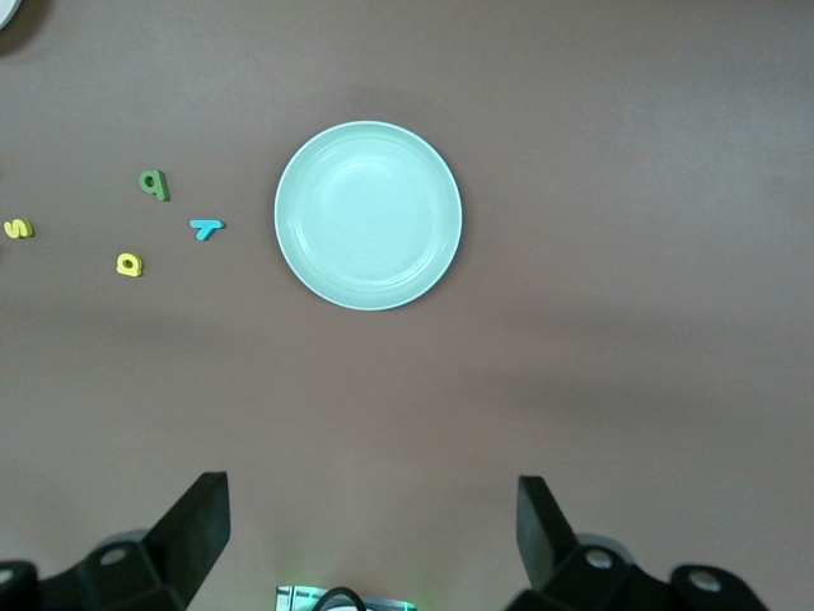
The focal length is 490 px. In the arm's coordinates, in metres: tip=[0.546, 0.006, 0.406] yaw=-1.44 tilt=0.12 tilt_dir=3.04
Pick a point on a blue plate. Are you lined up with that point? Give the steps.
Blue plate: pixel (369, 200)
Going straight down, the gripper lands at: (407, 277)
Offset right in the picture ≈ -0.040 m
Offset up in the picture ≈ 0.084 m
Picture right, in the arm's axes = (cos(yaw), sin(yaw)) = (cos(-1.44), sin(-1.44)) = (0.130, -0.991)
Picture up, in the arm's axes = (-sin(yaw), cos(yaw)) = (0.991, 0.130)
Move = offset right * picture right + offset up * picture up = -0.040 * (0.130, -0.991) + 0.084 * (0.991, 0.130) = (0.078, 0.051) m
Target = tip + move = (0.546, 0.006) + (0.078, 0.051) = (0.624, 0.057) m
Distance to move = sqrt(0.078^2 + 0.051^2) = 0.093 m
Lined up (within 0.02 m)? 0.093 >= 0.02, so no
